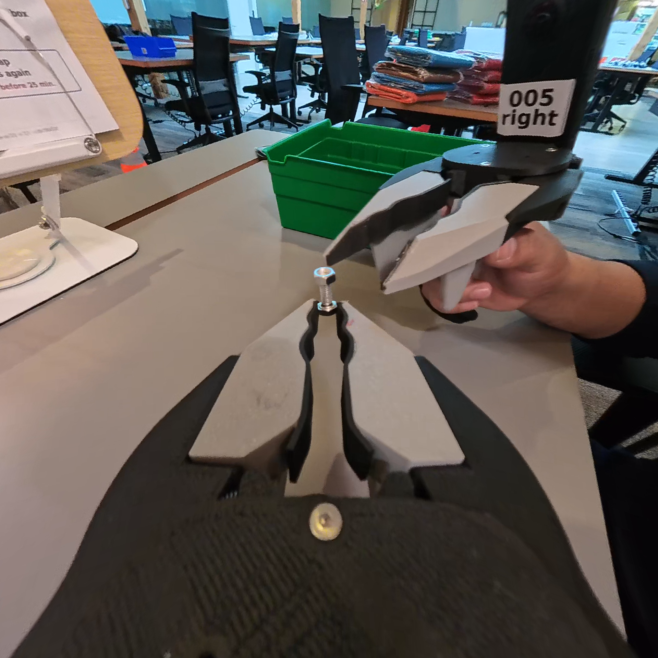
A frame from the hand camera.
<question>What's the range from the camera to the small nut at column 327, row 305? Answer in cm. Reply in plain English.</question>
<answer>The camera is separated from the small nut at column 327, row 305 by 14 centimetres.</answer>
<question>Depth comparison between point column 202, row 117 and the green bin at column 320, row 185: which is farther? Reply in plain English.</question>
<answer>In terms of distance to the camera, between point column 202, row 117 and the green bin at column 320, row 185 the larger belongs to point column 202, row 117.</answer>
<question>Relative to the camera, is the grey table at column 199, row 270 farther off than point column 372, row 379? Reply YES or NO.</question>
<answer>YES</answer>
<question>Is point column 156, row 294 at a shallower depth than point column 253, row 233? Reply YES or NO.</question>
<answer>YES</answer>
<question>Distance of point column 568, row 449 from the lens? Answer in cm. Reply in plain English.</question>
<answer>Point column 568, row 449 has a depth from the camera of 21 centimetres.</answer>
